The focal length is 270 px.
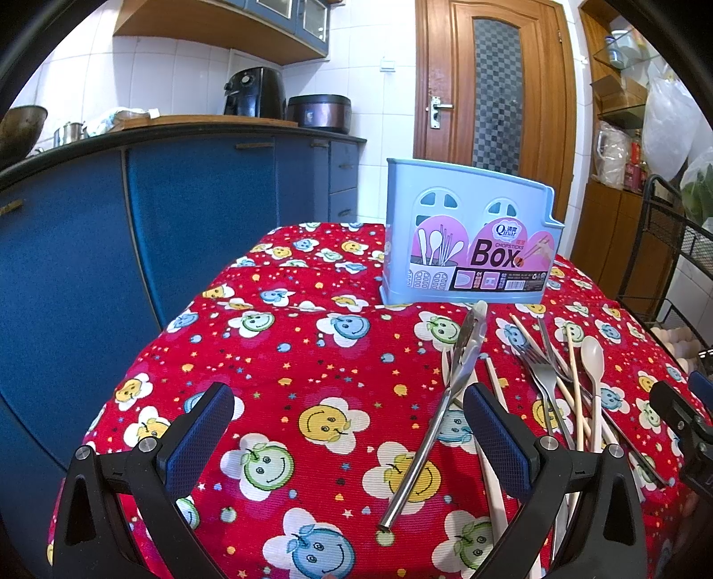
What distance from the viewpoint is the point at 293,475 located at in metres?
0.114

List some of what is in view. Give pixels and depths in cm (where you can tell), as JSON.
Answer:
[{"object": "metal fork", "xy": [546, 379], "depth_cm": 15.6}, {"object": "metal knife", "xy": [450, 383], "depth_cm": 16.5}, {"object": "pale plastic spoon", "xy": [593, 356]}, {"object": "bench", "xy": [285, 356], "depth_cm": 18.8}]

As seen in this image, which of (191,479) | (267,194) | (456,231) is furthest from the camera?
(267,194)

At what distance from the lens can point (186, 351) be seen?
184 mm

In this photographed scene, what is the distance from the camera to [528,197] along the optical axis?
0.645ft

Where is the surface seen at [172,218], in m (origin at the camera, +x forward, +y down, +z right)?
(0.444, -0.172, -0.354)

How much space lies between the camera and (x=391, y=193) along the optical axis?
0.227 m

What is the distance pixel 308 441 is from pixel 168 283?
1.654 ft

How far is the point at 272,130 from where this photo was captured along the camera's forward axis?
2.067 ft

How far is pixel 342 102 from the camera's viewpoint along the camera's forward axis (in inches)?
39.79

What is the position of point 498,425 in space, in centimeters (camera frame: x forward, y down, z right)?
(7.7, 4.1, 5.0)

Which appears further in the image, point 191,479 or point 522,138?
point 522,138

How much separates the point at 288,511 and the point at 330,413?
6.3 cm

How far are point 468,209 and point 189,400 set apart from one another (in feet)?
0.827

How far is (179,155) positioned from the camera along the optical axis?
0.404 m

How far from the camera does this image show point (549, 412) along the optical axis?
14.0 centimetres

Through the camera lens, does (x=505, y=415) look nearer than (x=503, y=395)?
Yes

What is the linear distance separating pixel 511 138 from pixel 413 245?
52.59 inches
